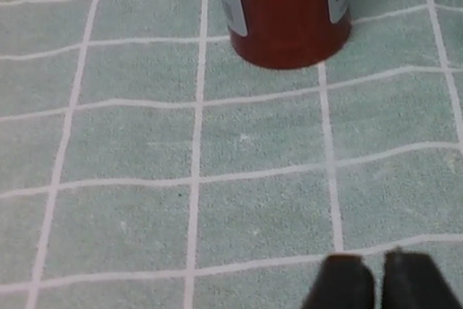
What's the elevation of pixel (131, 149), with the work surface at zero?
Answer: 0.000 meters
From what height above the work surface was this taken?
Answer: 0.234 meters
